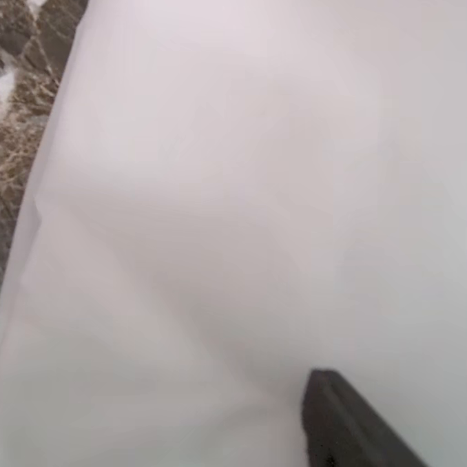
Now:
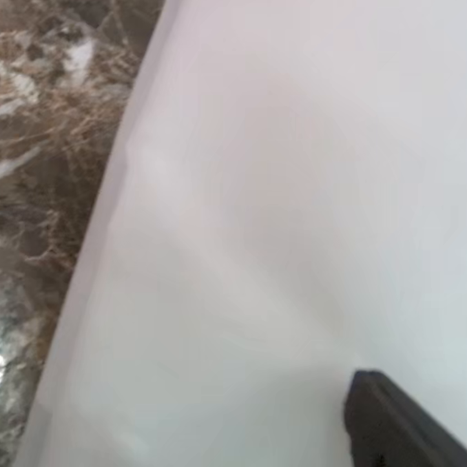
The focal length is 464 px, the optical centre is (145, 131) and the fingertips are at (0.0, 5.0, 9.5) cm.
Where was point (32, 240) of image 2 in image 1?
out of view
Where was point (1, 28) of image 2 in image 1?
out of view
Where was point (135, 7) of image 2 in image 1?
[58, 30]
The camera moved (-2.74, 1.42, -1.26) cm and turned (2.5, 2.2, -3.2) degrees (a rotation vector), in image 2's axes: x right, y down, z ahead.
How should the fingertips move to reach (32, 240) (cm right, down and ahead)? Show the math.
In image 1: out of view, so can't triangulate
Estimated depth ≈ 14.9 cm
Right of the camera ≈ -3.6 cm
Down from the camera ≈ 3.3 cm
From the fingertips = (right, down, depth) − fingertips = (-3.6, 3.3, 14.9) − (0.0, 5.0, 9.5) = (-3.6, -1.7, 5.4) cm
Is that point where the fingertips would close? no
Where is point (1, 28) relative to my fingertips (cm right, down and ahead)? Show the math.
In image 1: out of view, so can't triangulate
Estimated depth ≈ 15.4 cm
Right of the camera ≈ -4.8 cm
Down from the camera ≈ -3.2 cm
From the fingertips = (right, down, depth) − fingertips = (-4.8, -3.2, 15.4) − (0.0, 5.0, 9.5) = (-4.8, -8.2, 5.9) cm
Is that point where the fingertips would close? no
